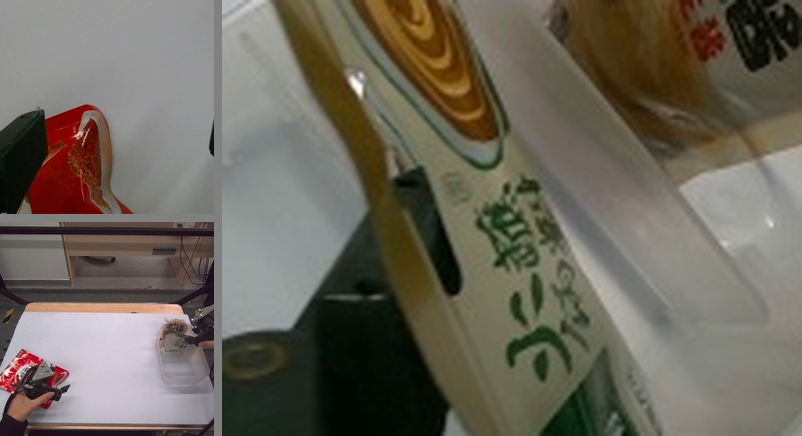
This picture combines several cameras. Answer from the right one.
Which lies at a shorter distance from the camera: the spot at pixel (x=746, y=102) or the spot at pixel (x=382, y=325)?
the spot at pixel (x=382, y=325)
Please tell me the depth of the spot at pixel (x=616, y=218) as seen from the camera.
about 22.2 centimetres
Compute the depth difference, the spot at pixel (x=641, y=311) minus the spot at pixel (x=703, y=69).
about 7.8 centimetres
